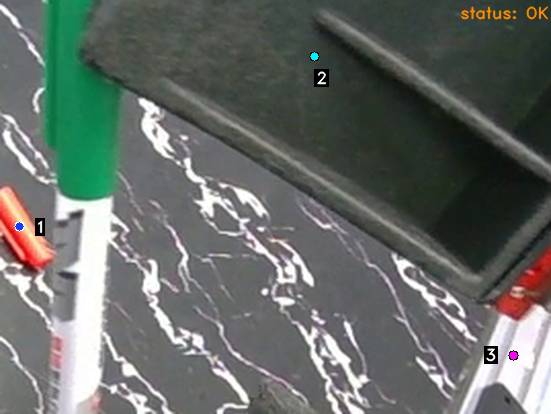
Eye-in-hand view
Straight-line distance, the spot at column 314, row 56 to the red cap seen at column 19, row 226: 27.4 cm.
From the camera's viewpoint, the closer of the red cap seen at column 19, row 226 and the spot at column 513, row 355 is the red cap seen at column 19, row 226.
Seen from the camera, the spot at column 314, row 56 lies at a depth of 13.3 cm.
